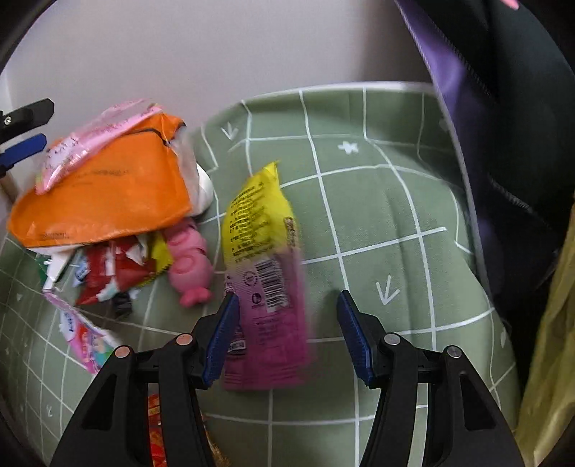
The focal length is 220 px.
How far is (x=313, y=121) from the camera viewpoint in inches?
6.17

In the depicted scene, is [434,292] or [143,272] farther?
[143,272]

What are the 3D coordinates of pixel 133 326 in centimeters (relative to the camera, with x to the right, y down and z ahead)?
(-11.2, 6.1, 12.6)

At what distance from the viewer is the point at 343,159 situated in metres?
0.131

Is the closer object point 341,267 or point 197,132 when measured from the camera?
point 341,267

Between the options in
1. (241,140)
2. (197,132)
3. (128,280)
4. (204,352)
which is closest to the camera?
(204,352)

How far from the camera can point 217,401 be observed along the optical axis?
0.098 m

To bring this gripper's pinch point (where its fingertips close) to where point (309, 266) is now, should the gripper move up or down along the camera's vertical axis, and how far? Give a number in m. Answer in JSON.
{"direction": "up", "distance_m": 0.023}

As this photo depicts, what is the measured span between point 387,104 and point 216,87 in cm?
15.5

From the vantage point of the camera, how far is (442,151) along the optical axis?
0.142 metres

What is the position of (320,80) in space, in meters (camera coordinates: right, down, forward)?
(0.031, -0.151, 0.167)

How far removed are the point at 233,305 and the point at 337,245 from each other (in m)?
0.064

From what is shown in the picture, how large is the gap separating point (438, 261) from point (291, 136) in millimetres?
129

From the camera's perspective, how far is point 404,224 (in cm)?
10.4

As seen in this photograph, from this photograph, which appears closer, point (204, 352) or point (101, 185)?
point (204, 352)

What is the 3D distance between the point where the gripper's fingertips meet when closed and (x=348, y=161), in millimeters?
94

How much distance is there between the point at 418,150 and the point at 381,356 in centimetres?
15.8

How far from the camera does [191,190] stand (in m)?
0.132

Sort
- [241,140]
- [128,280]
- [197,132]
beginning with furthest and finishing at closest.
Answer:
[197,132] > [241,140] > [128,280]

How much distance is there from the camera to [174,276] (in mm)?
128

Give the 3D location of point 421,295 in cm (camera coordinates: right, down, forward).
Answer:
(6.6, 2.6, 9.3)

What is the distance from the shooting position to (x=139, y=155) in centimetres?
11.3

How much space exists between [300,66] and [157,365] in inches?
9.17

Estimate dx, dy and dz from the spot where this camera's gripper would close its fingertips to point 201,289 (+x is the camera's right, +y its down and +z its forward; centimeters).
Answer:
(-5.6, -0.6, 0.3)

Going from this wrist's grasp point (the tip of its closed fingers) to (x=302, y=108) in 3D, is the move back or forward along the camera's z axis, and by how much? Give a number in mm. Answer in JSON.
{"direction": "forward", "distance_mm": 24}

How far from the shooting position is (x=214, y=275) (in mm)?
144

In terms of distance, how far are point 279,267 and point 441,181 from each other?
0.124m
